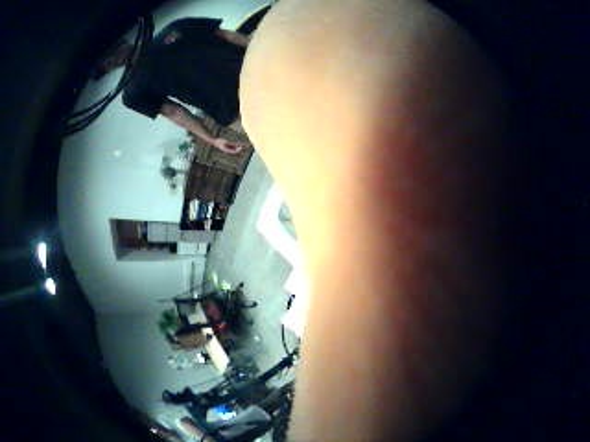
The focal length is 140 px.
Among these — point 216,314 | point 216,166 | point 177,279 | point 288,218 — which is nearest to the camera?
point 288,218

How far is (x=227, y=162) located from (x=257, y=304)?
6.958 feet

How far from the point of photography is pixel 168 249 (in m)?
2.19

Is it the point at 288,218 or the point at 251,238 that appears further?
the point at 251,238

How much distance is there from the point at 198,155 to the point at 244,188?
854 mm

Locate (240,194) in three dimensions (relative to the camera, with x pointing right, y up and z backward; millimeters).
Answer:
(-887, 376, -2186)

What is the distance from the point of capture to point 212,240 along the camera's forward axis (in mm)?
2621

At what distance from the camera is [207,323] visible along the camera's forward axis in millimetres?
1226

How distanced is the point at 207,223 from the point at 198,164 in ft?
3.68

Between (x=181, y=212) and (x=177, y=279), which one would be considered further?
(x=177, y=279)

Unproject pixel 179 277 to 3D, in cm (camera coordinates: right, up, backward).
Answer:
(-275.8, -144.9, -255.7)

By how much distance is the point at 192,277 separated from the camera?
2821 millimetres

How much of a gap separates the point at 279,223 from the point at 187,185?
2.08 meters

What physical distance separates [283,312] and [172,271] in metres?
2.82

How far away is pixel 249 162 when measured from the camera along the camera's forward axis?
2.09 m

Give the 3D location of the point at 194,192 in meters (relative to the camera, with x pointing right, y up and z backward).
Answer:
(-1.486, 0.367, -1.773)

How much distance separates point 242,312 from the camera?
196.8 cm

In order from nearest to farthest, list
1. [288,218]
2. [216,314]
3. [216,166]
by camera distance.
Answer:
[288,218], [216,314], [216,166]

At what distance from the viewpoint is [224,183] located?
202.9 cm

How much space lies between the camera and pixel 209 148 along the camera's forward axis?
1.60 m

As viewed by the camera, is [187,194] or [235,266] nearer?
[187,194]

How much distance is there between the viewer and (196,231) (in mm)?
2270

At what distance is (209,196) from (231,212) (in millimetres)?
507
